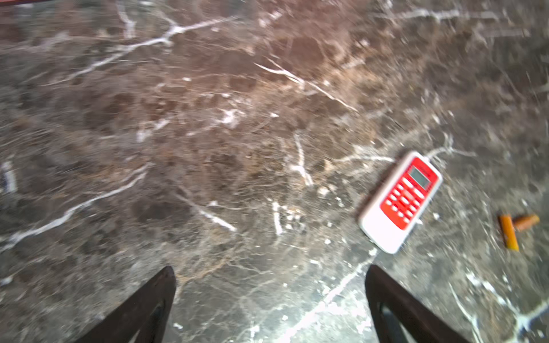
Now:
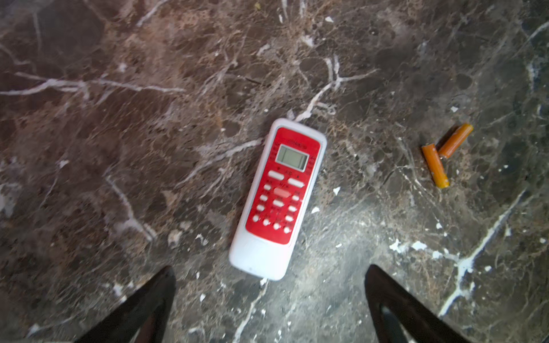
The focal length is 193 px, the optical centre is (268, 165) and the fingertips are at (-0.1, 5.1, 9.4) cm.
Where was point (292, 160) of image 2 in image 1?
[418, 178]
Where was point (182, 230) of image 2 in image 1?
[329, 190]
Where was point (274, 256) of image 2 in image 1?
[392, 234]
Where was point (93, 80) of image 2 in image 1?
[308, 82]
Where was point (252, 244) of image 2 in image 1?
[381, 218]
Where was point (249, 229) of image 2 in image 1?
[381, 208]
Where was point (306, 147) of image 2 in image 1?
[429, 176]
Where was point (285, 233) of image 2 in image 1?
[404, 221]
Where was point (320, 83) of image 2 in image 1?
[438, 145]
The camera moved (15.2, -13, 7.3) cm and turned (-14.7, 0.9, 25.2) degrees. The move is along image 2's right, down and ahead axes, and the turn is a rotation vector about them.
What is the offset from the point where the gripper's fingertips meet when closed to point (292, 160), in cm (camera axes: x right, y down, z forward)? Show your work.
Same point in image 1: (418, 178)
Lens distortion: small
Corrected for the turn = (418, 178) rotated by (14.7, -0.9, -25.2) degrees = (402, 61)
Parallax in x = 402 − 292 = 110 px
Pixels from centre = 402 − 268 = 134 px
Depth = (focal length × move right − pixels from centre × move ahead) ÷ parallax = (193 × 15.2 − 134 × 7.3) ÷ 110 = (2933.6 − 978.2) ÷ 110 = 1955.4 ÷ 110 = 17.8 cm
Right of the camera = (x − centre x) × depth ÷ focal length = (292 − 268) × 17.8 ÷ 193 = 2.2 cm
Down from the camera = (y − centre y) × depth ÷ focal length = (160 − 165) × 17.8 ÷ 193 = -0.5 cm
From the fingertips = (right, down, depth) − fingertips = (2.2, -0.5, 17.8) − (-0.1, 5.1, 9.4) = (2.3, -5.6, 8.4) cm
Between the fingers? no
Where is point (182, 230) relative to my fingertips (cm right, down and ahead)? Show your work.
Same point in image 1: (329, 190)
Lens distortion: small
Corrected for the turn = (329, 190) rotated by (14.7, -0.9, -25.2) degrees = (321, 114)
Parallax in x = 321 − 182 = 139 px
Pixels from centre = 321 − 268 = 53 px
Depth = (focal length × move right − pixels from centre × move ahead) ÷ parallax = (193 × 15.2 − 53 × 7.3) ÷ 139 = (2933.6 − 386.9) ÷ 139 = 2546.7 ÷ 139 = 18.3 cm
Right of the camera ≈ -8.1 cm
Down from the camera ≈ 5.8 cm
From the fingertips = (right, down, depth) − fingertips = (-8.1, 5.8, 18.3) − (-0.1, 5.1, 9.4) = (-8.0, 0.7, 8.9) cm
Between the fingers? no
